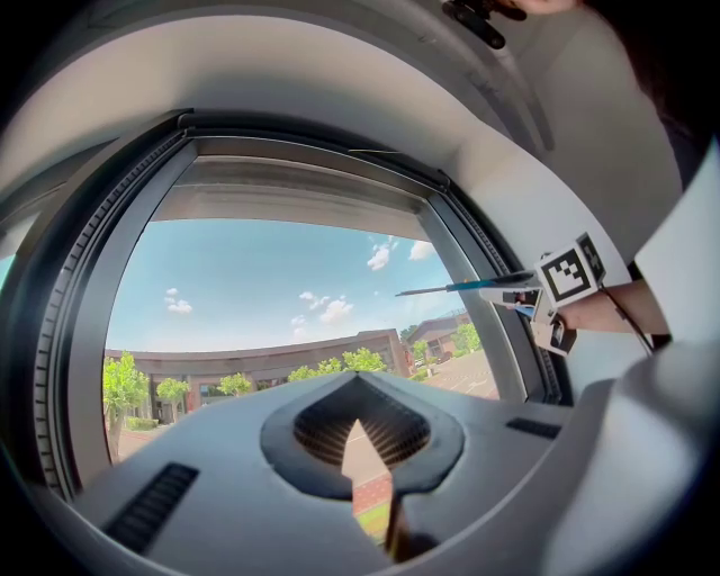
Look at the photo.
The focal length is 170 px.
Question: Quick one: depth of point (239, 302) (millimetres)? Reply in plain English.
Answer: The depth of point (239, 302) is 304 millimetres.

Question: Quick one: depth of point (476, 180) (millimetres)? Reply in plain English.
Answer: The depth of point (476, 180) is 467 millimetres.

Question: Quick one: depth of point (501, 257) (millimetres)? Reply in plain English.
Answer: The depth of point (501, 257) is 394 millimetres.

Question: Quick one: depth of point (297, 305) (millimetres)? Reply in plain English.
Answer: The depth of point (297, 305) is 348 millimetres.

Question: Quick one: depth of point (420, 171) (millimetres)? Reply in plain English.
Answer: The depth of point (420, 171) is 461 millimetres.

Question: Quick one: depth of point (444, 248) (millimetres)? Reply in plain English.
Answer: The depth of point (444, 248) is 551 millimetres.

